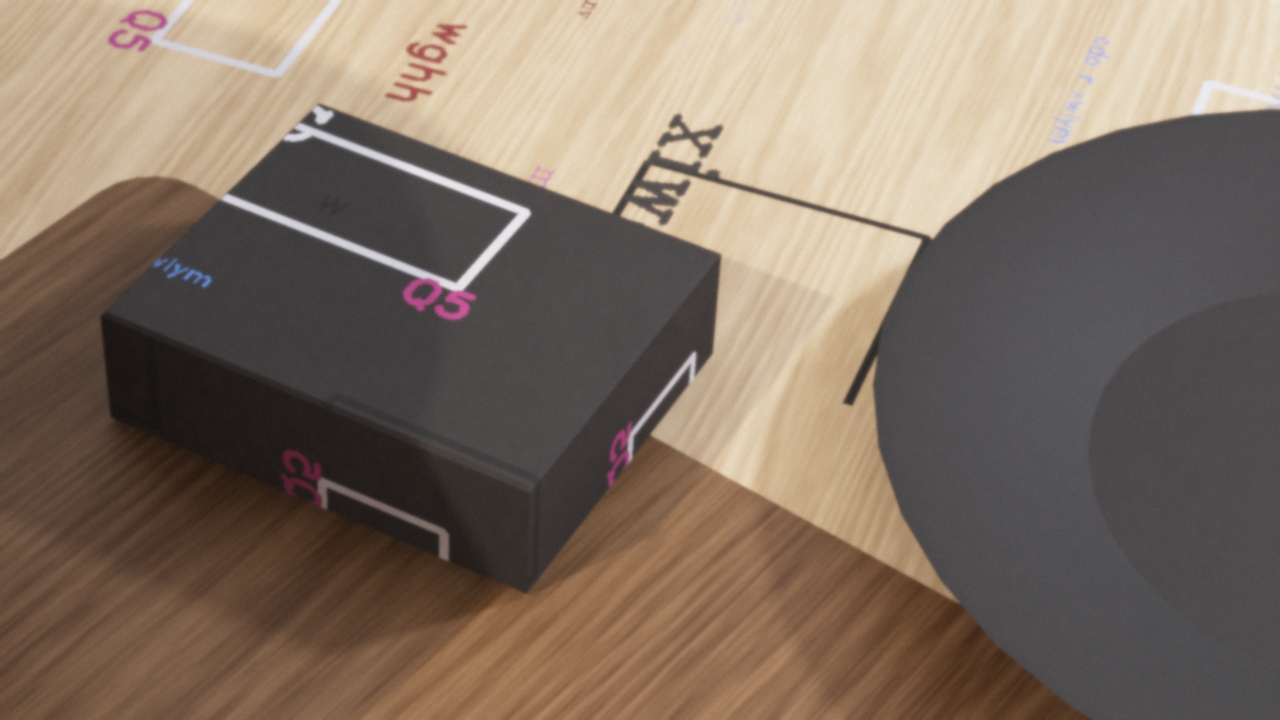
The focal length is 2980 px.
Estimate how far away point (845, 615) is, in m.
0.52
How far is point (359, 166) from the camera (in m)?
0.57
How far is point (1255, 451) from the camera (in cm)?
55.3
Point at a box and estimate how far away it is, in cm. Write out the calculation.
Position in the image: (414, 342)
Edge pixels: (182, 236), (649, 434)
Span in the image = √((649 - 182)² + (434 - 236)²) = 507 px
Actual span ≈ 9.4 cm
Depth = focal length × actual span / span in the image = 2980 × 9.4 / 507 = 55.3 cm
